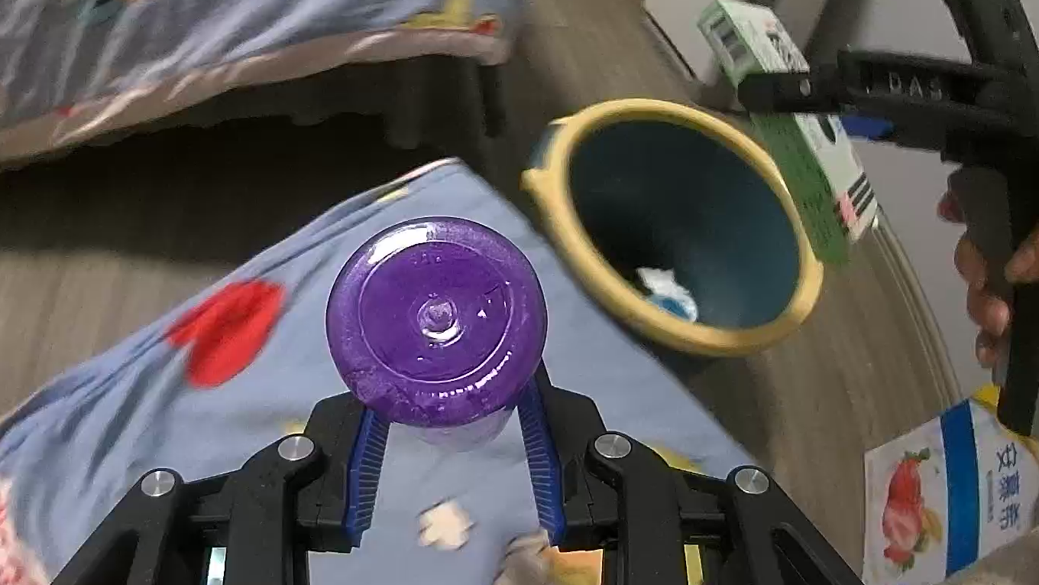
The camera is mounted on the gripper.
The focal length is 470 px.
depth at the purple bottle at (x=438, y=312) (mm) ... 85
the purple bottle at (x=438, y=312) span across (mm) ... 40
